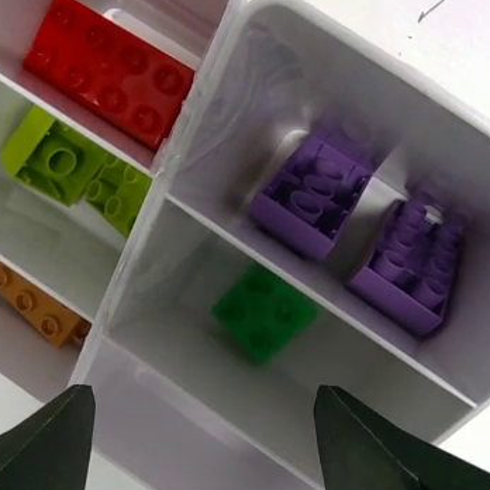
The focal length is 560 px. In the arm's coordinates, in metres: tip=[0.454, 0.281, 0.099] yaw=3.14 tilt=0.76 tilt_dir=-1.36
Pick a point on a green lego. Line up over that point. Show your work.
Green lego: at (262, 310)
Going straight down, the gripper lands at: (243, 344)
Offset right in the picture ≈ 0.008 m
Offset up in the picture ≈ 0.014 m
Picture right, in the arm's axes = (cos(yaw), sin(yaw)) = (cos(3.14), sin(3.14)) = (-1.000, 0.002)
Picture up, in the arm's axes = (-sin(yaw), cos(yaw)) = (-0.002, -1.000)
Move = offset right × picture right + offset up × picture up = 0.008 × (-1.000, 0.002) + 0.014 × (-0.002, -1.000) = (-0.008, -0.014) m
Target = tip + move = (0.454, 0.281) + (-0.008, -0.014) = (0.446, 0.267) m
Length of the move = √((-0.008)² + (-0.014)²) = 0.016 m
Lined up before the move (within 0.02 m)? 0.016 < 0.02, so yes
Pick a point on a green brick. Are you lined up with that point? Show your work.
Green brick: at (117, 190)
Going straight down, the gripper lands at: (243, 344)
Offset right in the picture ≈ -0.055 m
Offset up in the picture ≈ 0.064 m
Picture right, in the arm's axes = (cos(yaw), sin(yaw)) = (cos(3.14), sin(3.14)) = (-1.000, 0.002)
Picture up, in the arm's axes = (-sin(yaw), cos(yaw)) = (-0.002, -1.000)
Move = offset right × picture right + offset up × picture up = -0.055 × (-1.000, 0.002) + 0.064 × (-0.002, -1.000) = (0.055, -0.064) m
Target = tip + move = (0.454, 0.281) + (0.055, -0.064) = (0.509, 0.217) m
Length of the move = √(0.055² + (-0.064)²) = 0.084 m
Lined up (within 0.02 m)? 0.084 ≥ 0.02, so no
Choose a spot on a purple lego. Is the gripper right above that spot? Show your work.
Purple lego: at (406, 279)
Going straight down, the gripper lands at: (243, 344)
Offset right in the picture ≈ 0.060 m
Offset up in the picture ≈ 0.028 m
Picture right, in the arm's axes = (cos(yaw), sin(yaw)) = (cos(3.14), sin(3.14)) = (-1.000, 0.002)
Picture up, in the arm's axes = (-sin(yaw), cos(yaw)) = (-0.002, -1.000)
Move = offset right × picture right + offset up × picture up = 0.060 × (-1.000, 0.002) + 0.028 × (-0.002, -1.000) = (-0.060, -0.028) m
Target = tip + move = (0.454, 0.281) + (-0.060, -0.028) = (0.394, 0.253) m
Length of the move = √((-0.060)² + (-0.028)²) = 0.066 m
Lined up (within 0.02 m)? 0.066 ≥ 0.02, so no
